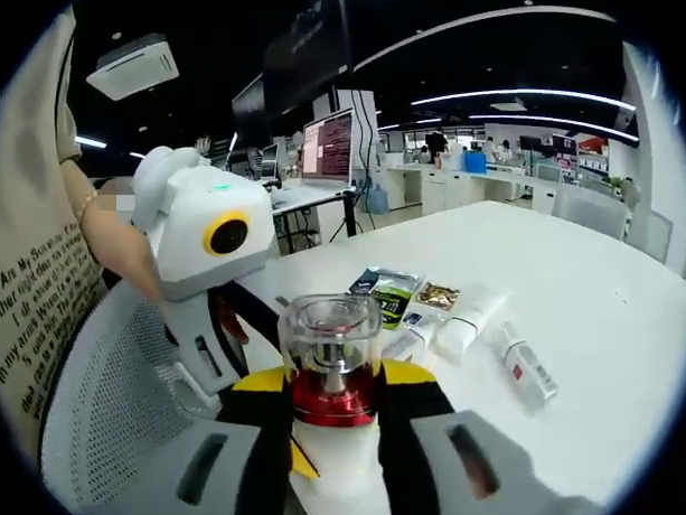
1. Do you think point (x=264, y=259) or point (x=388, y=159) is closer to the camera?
point (x=264, y=259)
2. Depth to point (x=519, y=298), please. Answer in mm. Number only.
311
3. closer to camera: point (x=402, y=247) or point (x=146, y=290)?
point (x=146, y=290)
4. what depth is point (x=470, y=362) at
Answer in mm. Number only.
227
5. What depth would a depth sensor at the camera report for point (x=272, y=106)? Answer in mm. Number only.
752
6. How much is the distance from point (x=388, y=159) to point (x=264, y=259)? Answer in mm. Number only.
3867
